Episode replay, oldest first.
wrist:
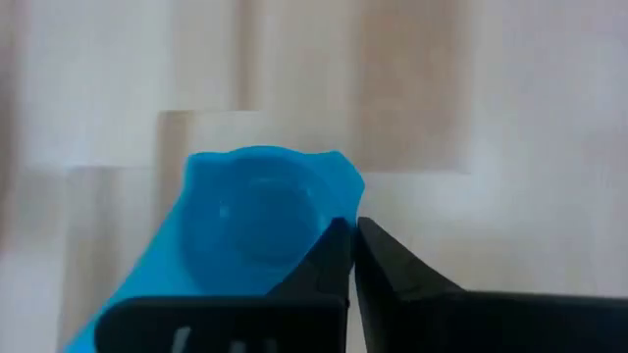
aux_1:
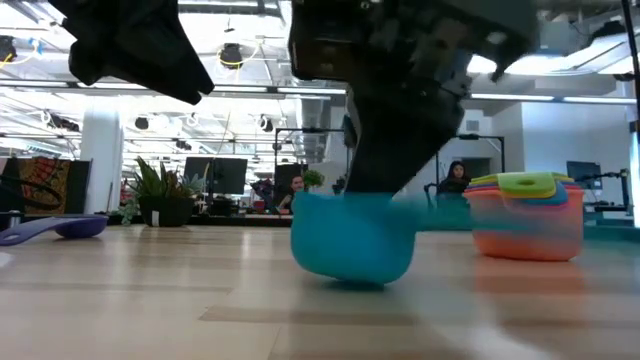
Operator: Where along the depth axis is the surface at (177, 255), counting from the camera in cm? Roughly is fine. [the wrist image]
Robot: 13 cm.
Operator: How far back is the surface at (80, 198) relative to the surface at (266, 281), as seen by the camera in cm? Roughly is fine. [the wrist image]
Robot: 2 cm.
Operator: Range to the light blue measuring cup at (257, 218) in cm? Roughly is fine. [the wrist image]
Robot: 13 cm.
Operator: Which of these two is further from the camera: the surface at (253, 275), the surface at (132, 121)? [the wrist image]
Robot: The surface at (132, 121).
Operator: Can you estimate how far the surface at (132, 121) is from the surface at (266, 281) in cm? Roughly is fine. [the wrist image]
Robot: 10 cm.
